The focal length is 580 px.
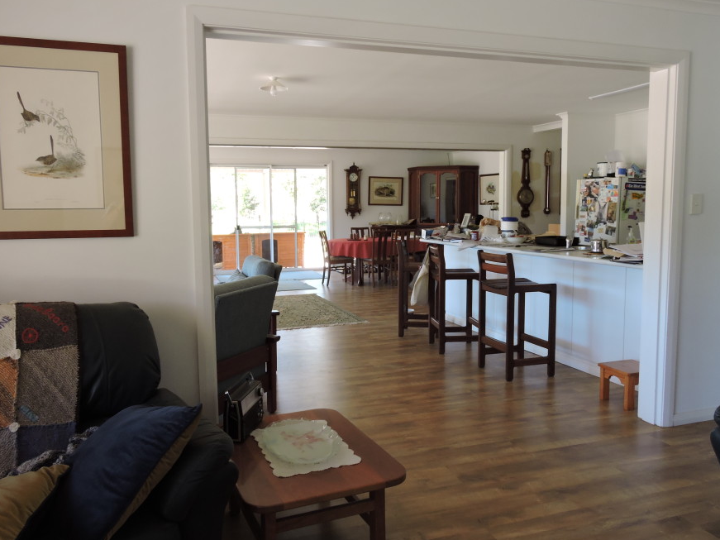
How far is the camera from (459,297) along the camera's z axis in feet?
20.1

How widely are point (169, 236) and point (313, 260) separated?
8703 millimetres

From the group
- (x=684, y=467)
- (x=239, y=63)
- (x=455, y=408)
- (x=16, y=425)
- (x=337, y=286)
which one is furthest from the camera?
(x=337, y=286)

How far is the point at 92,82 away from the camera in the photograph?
7.43 feet

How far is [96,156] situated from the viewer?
2300mm

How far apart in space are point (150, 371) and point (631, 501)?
6.88 ft

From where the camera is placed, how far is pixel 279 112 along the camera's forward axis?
22.0 feet

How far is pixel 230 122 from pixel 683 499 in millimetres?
5784

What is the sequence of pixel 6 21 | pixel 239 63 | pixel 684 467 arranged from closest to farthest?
pixel 6 21
pixel 684 467
pixel 239 63

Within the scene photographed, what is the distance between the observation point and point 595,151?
729 cm

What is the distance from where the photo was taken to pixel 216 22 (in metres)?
2.37

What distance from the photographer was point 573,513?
2.45 m

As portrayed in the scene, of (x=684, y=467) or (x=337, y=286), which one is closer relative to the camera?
(x=684, y=467)

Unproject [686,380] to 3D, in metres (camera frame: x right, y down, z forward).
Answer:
(1.89, 0.64, 3.40)

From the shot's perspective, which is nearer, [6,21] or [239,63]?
[6,21]

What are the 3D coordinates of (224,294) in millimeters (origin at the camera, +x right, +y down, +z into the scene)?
(-702, 128, 3002)

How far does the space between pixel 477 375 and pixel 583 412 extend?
36.2 inches

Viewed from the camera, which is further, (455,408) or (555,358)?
(555,358)

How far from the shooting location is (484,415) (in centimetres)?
358

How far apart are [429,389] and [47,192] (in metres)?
2.74

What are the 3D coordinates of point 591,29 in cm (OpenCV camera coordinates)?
(119, -124, 301)

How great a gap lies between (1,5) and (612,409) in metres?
3.78

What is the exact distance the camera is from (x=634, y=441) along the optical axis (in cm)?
319
